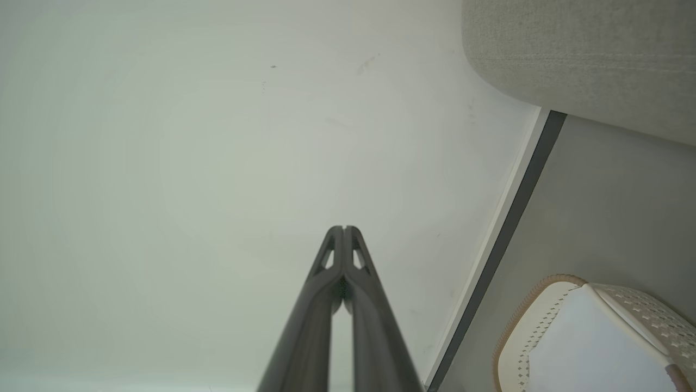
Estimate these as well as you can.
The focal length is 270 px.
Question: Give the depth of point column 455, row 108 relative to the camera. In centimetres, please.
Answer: 51.5 cm

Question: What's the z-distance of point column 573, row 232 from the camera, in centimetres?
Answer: 51.0 cm

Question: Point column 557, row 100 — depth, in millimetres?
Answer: 245 mm

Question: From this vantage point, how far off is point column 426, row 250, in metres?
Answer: 0.670 m

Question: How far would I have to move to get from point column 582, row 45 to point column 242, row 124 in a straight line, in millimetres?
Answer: 500 mm

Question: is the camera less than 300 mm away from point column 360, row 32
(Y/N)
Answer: N

